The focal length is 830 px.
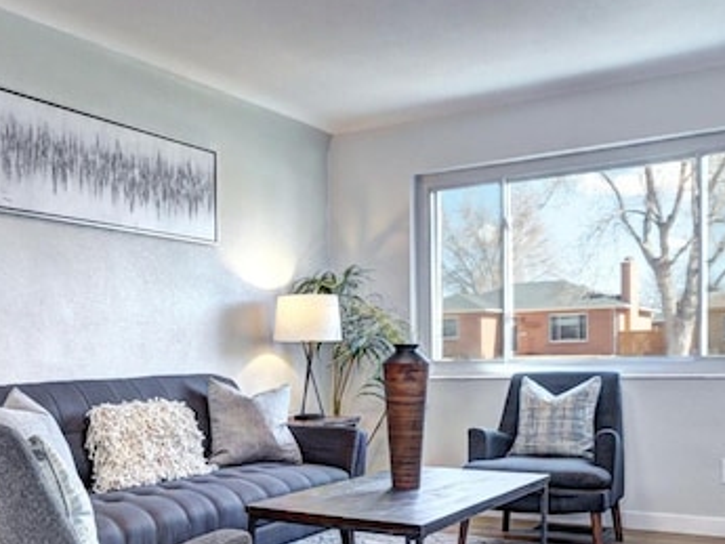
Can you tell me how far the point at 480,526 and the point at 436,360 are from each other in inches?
45.5

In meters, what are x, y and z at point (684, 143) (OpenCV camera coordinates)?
(1.72, -0.68, 4.66)

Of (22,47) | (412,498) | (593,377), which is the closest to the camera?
(412,498)

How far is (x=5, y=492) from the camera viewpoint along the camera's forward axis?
4.11ft

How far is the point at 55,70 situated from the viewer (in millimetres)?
3708

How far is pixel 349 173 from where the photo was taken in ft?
18.4

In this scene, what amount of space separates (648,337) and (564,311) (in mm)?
494

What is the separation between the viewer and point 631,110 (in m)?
4.72

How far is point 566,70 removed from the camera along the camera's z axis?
4.57 meters

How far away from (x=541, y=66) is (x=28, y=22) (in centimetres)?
253

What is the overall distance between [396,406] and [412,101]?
103 inches

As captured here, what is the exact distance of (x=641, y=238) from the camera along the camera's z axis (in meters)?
4.76

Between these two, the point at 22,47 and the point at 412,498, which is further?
the point at 22,47

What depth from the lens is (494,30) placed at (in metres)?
3.95

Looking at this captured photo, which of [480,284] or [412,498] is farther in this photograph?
[480,284]

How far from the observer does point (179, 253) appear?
14.2 feet

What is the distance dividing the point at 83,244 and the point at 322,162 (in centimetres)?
221

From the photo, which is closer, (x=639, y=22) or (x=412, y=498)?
(x=412, y=498)

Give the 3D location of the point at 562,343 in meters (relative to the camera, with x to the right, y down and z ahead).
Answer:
(1.17, 0.43, 4.95)

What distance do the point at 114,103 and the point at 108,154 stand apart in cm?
27

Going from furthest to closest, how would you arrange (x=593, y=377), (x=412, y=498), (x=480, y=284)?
(x=480, y=284), (x=593, y=377), (x=412, y=498)

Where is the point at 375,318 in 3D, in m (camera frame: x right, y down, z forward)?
(0.07, 0.30, 5.21)

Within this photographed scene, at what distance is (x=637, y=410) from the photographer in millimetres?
4563
